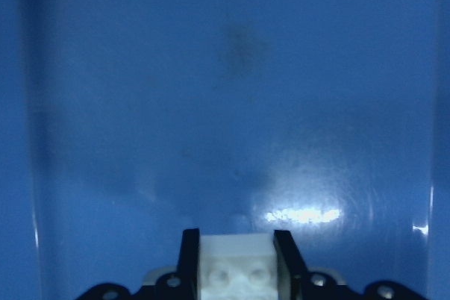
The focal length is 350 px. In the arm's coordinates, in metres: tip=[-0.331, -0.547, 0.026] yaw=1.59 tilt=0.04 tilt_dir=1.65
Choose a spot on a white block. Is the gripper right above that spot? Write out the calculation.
White block: at (238, 266)
Going straight down, the gripper lands at: (239, 247)
Gap right in the picture ≈ -0.003 m
Gap up in the picture ≈ 0.003 m
Picture right, in the arm's axes = (cos(yaw), sin(yaw)) = (cos(1.59), sin(1.59)) = (-0.019, 1.000)
Picture up, in the arm's axes = (-sin(yaw), cos(yaw)) = (-1.000, -0.019)
Move = gap right × picture right + gap up × picture up = -0.003 × (-0.019, 1.000) + 0.003 × (-1.000, -0.019) = (-0.003, -0.003) m
New position = tip + move = (-0.331, -0.547) + (-0.003, -0.003) = (-0.334, -0.550) m
Distance to move = √((-0.003)² + (-0.003)²) = 0.004 m
Lined up (within 0.02 m)? 0.004 < 0.02, so yes
